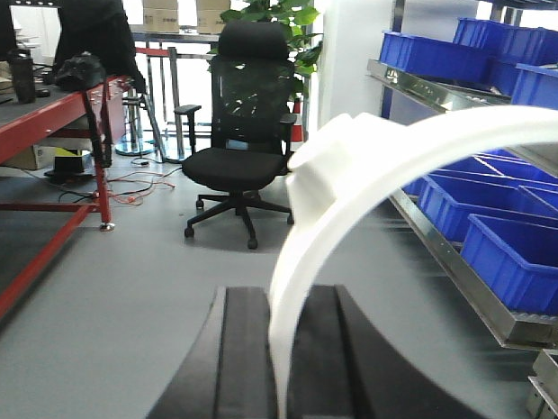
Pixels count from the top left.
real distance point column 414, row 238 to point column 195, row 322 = 1.3 m
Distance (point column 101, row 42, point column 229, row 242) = 1.2 m
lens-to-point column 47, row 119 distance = 1.7 m
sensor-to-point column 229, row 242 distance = 2.3 m
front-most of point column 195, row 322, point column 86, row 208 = point column 195, row 322
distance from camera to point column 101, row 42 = 2.3 m
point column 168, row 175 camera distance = 3.1 m
